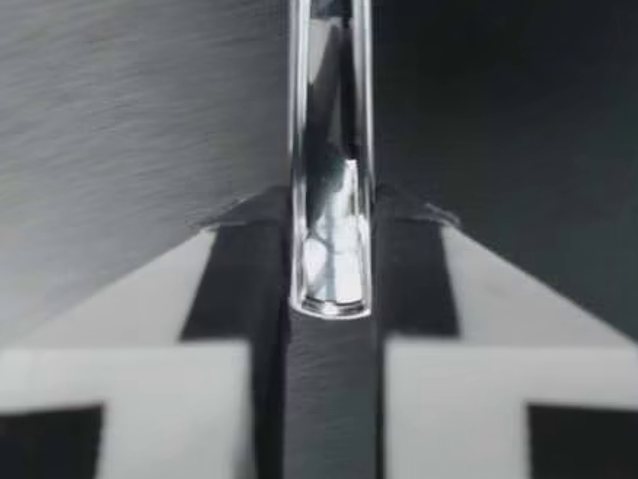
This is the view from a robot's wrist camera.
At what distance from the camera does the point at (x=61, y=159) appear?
~0.203 metres
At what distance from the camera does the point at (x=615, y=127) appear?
~0.179 metres
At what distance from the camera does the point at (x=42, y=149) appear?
~0.203 metres
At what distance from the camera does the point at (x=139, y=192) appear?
~0.204 metres
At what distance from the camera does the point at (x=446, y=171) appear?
~0.189 metres
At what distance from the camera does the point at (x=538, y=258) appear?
~0.195 metres
